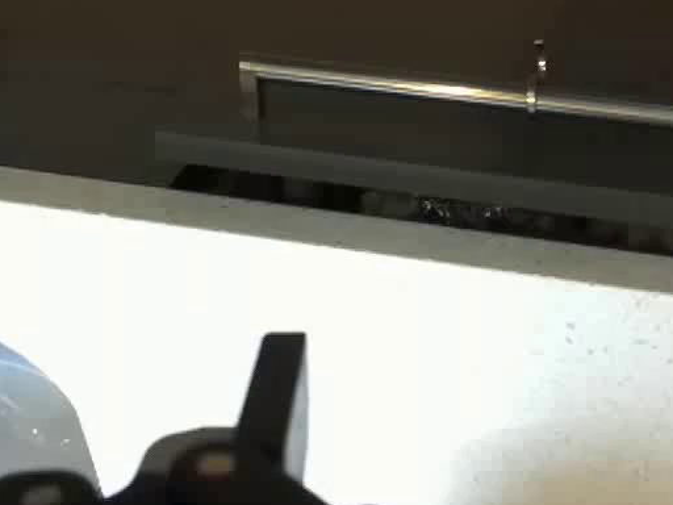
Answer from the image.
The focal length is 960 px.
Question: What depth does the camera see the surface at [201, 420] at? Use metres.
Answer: Somewhere near 0.623 m.

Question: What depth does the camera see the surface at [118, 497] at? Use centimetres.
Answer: I'd estimate 11.8 cm.

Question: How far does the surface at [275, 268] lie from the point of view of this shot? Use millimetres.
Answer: Roughly 533 mm from the viewpoint.

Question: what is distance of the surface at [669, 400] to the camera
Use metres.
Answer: Estimated at 0.526 m.

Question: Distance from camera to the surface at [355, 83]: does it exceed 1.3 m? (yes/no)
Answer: no

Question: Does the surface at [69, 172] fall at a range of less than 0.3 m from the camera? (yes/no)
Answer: no

